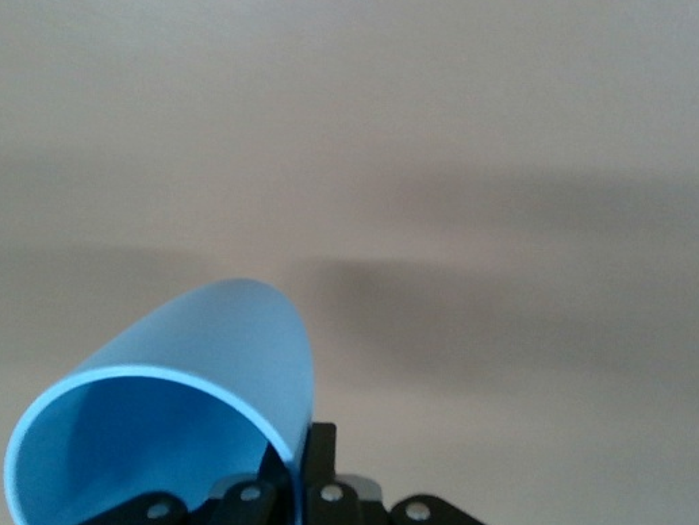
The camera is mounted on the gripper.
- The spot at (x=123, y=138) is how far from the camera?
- 0.299 meters from the camera.
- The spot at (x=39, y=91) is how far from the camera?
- 0.292 meters from the camera.
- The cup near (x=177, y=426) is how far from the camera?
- 0.191 meters from the camera.
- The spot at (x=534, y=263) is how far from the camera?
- 0.312 meters from the camera.
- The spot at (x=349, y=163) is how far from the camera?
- 0.297 meters from the camera.
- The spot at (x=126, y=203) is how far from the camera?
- 0.312 meters from the camera.
